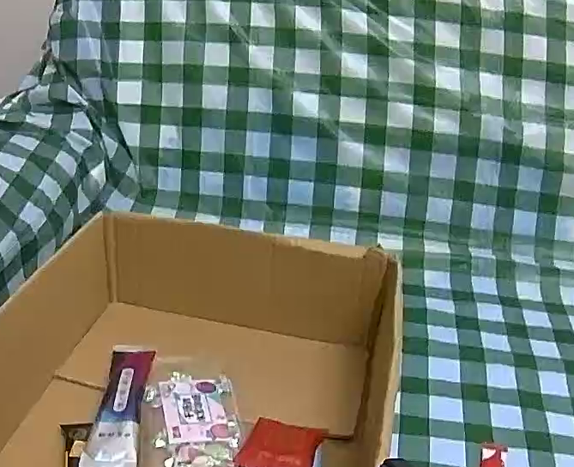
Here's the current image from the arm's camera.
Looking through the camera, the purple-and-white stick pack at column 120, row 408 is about 18.2 in away.
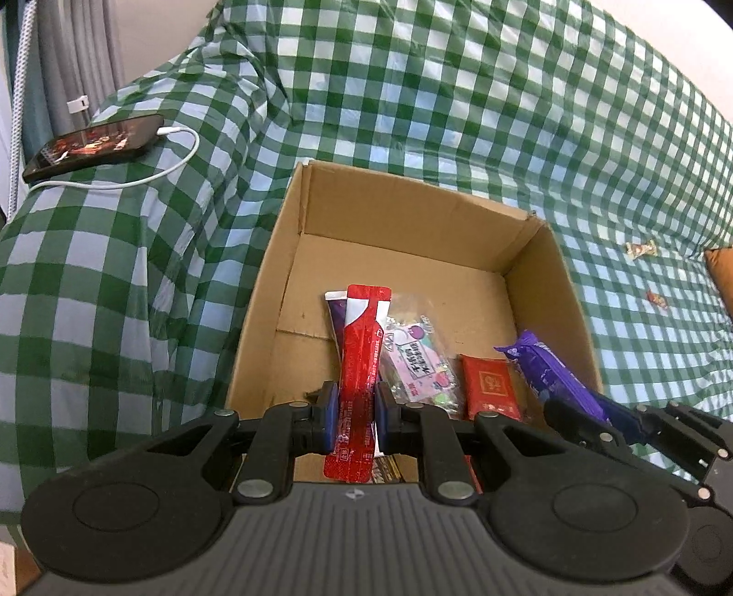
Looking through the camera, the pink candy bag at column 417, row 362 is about 12.3 in away.
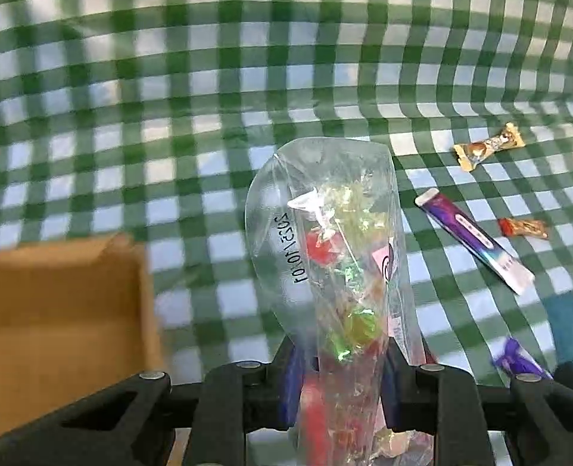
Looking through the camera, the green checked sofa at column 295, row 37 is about 19.7 in away.
